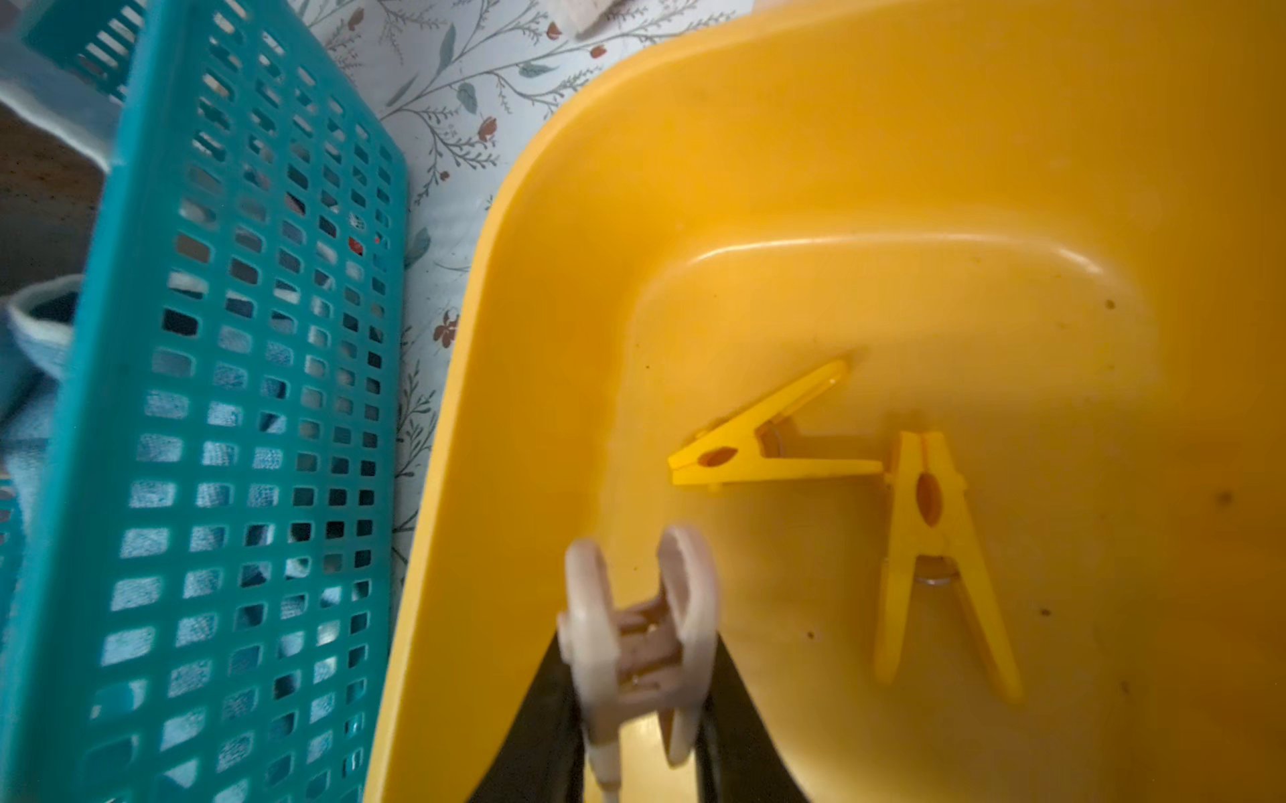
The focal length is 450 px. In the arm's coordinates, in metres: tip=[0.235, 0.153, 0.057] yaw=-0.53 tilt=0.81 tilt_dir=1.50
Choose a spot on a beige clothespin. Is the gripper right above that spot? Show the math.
Beige clothespin: pixel (637, 627)
Going straight down, the gripper lands at: (706, 607)
Offset right in the image ≈ 0.009 m, after correcting for the viewing angle (in raw pixels, the point is left of the landing spot)
Offset up in the image ≈ 0.009 m, after correcting for the viewing angle (in raw pixels, the point is below the landing spot)
Image right, in the arm's axes = (cos(yaw), sin(yaw)) = (cos(-0.53), sin(-0.53)) = (0.863, -0.506)
Image up, in the arm's axes = (-sin(yaw), cos(yaw)) = (0.506, 0.863)
Move = offset right × image right + offset up × image up = 0.009 × (0.863, -0.506) + 0.009 × (0.506, 0.863) = (0.012, 0.003) m
Target = tip + move = (0.235, 0.153) + (0.012, 0.003) = (0.247, 0.156) m
Length of the move = √(0.012² + 0.003²) = 0.012 m
Lined up (within 0.02 m)? 0.012 < 0.02, so yes
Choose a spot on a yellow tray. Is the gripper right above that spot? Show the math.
Yellow tray: pixel (557, 349)
Going straight down, the gripper lands at: (706, 607)
Offset right in the image ≈ -0.031 m
Offset up in the image ≈ 0.070 m
Image right, in the arm's axes = (cos(yaw), sin(yaw)) = (cos(-0.53), sin(-0.53)) = (0.863, -0.506)
Image up, in the arm's axes = (-sin(yaw), cos(yaw)) = (0.506, 0.863)
Move = offset right × image right + offset up × image up = -0.031 × (0.863, -0.506) + 0.070 × (0.506, 0.863) = (0.009, 0.076) m
Target = tip + move = (0.235, 0.153) + (0.009, 0.076) = (0.244, 0.229) m
Length of the move = √(0.009² + 0.076²) = 0.077 m
Lined up (within 0.02 m)? 0.077 ≥ 0.02, so no
